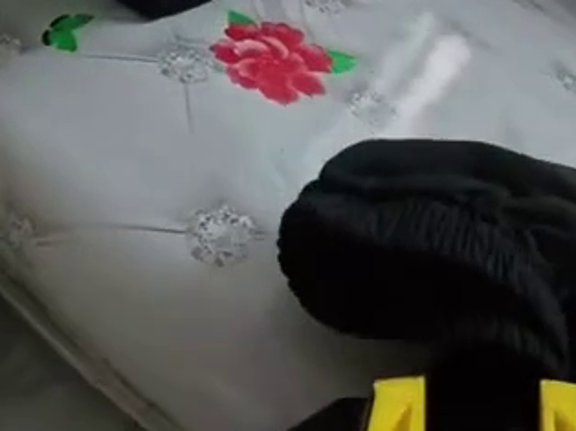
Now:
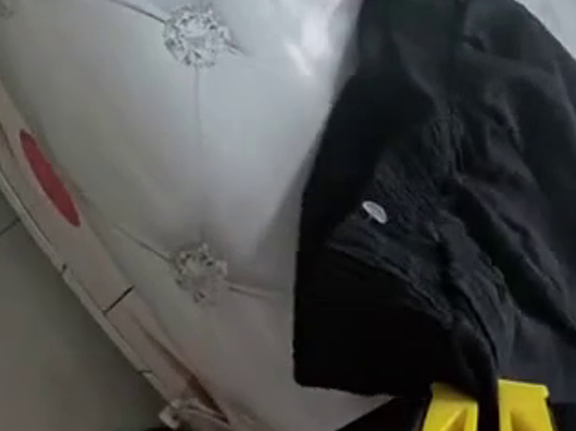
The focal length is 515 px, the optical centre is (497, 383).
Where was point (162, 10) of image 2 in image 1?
[177, 221]
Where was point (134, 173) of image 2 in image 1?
[206, 389]
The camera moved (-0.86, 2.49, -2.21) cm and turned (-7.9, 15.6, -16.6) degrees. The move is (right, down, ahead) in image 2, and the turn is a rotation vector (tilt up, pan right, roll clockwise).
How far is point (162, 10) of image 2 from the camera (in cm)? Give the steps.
Same point in image 1: (177, 221)
Lens distortion: too large to triangulate
Depth by eye ≈ 16.0 cm
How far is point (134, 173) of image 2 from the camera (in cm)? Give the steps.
Same point in image 1: (206, 389)
Lens distortion: too large to triangulate
Depth by eye ≈ 17.8 cm
